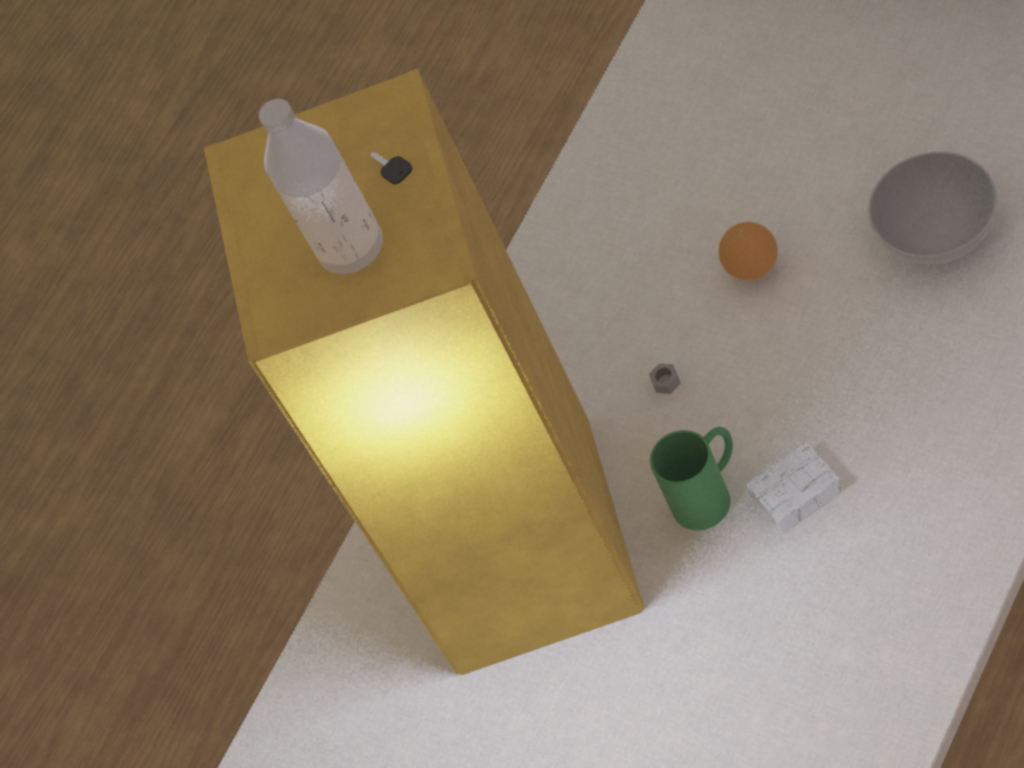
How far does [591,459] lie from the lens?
312.0cm

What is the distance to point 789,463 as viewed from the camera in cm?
313.6

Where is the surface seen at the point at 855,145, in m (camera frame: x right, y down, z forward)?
(0.432, -0.300, 3.386)

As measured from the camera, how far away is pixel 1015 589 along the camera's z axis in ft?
9.911

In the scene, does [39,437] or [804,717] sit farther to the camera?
[39,437]

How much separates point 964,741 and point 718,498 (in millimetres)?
729

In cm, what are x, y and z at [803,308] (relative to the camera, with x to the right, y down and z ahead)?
(35.5, -9.2, 327.9)

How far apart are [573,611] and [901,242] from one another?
0.623 metres

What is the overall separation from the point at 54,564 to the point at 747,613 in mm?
1503

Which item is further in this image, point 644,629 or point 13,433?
point 13,433

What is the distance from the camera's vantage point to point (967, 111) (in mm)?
3367

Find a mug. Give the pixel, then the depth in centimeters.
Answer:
(693, 477), 306.4 centimeters

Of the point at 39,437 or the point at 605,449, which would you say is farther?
the point at 39,437

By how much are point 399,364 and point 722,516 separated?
2.135ft

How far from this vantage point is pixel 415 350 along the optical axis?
2.621 m

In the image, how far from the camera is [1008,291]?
3.211 meters

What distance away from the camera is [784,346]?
3.257m

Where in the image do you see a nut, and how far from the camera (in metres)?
(668, 384), 3.254 metres

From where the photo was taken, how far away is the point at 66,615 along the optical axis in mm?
4157
